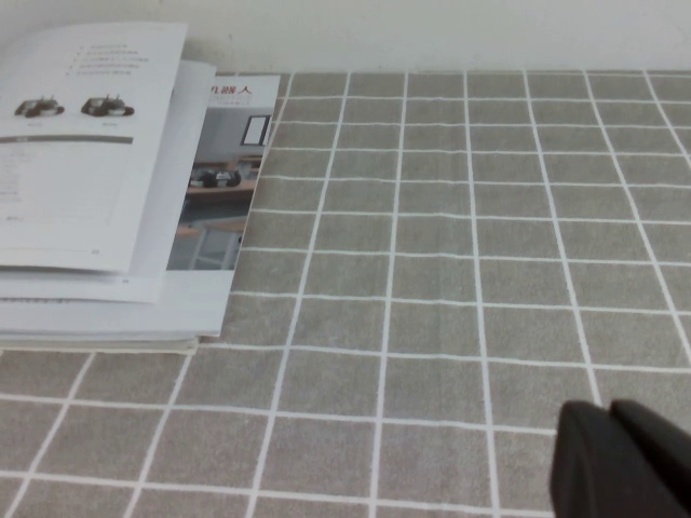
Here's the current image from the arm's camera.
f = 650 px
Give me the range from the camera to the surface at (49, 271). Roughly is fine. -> roughly 344 millimetres
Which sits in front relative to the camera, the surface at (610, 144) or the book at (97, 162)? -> the book at (97, 162)
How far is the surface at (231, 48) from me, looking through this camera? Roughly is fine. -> roughly 543 millimetres
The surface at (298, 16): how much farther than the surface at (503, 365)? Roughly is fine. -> roughly 206 millimetres
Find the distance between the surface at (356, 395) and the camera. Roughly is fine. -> roughly 305 millimetres
